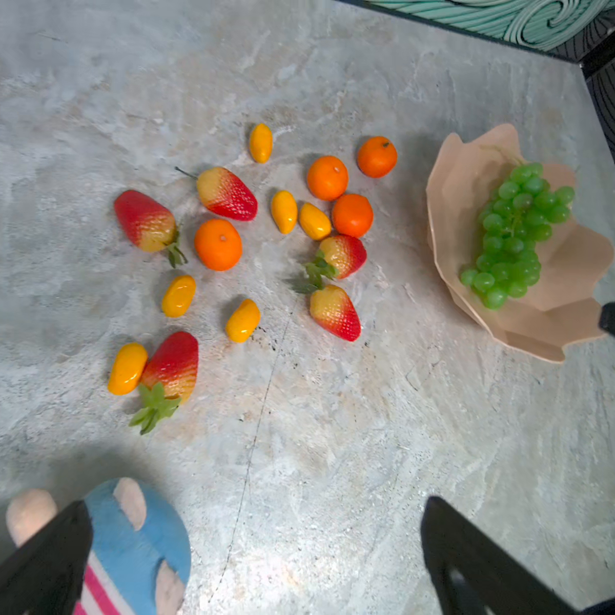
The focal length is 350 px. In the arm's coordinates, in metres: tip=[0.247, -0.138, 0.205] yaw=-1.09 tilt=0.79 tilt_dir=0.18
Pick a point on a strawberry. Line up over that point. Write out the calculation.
Strawberry: at (172, 367)
Spot straight below the gripper: (187, 449)
Error right in the picture ≈ -0.017 m
Error up in the picture ≈ 0.058 m
Picture right, in the arm's axes = (cos(yaw), sin(yaw)) = (cos(-1.09), sin(-1.09)) = (0.462, -0.887)
Picture up, in the arm's axes = (-sin(yaw), cos(yaw)) = (0.887, 0.462)
Move = error right * picture right + error up * picture up = -0.017 * (0.462, -0.887) + 0.058 * (0.887, 0.462) = (0.044, 0.042) m
Goal = tip + move = (0.247, -0.138) + (0.044, 0.042) = (0.291, -0.096) m
Distance to move = sqrt(0.044^2 + 0.042^2) = 0.061 m
Lined up before the move (within 0.02 m)? 0.061 >= 0.02, so no
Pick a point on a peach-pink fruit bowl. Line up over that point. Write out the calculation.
Peach-pink fruit bowl: at (459, 213)
Spot straight below the gripper: (187, 449)
Error right in the picture ≈ 0.309 m
Error up in the picture ≈ 0.244 m
Picture right, in the arm's axes = (cos(yaw), sin(yaw)) = (cos(-1.09), sin(-1.09)) = (0.462, -0.887)
Picture up, in the arm's axes = (-sin(yaw), cos(yaw)) = (0.887, 0.462)
Move = error right * picture right + error up * picture up = 0.309 * (0.462, -0.887) + 0.244 * (0.887, 0.462) = (0.359, -0.161) m
Goal = tip + move = (0.247, -0.138) + (0.359, -0.161) = (0.606, -0.299) m
Distance to move = sqrt(0.359^2 + (-0.161)^2) = 0.393 m
Lined up before the move (within 0.02 m)? 0.393 >= 0.02, so no
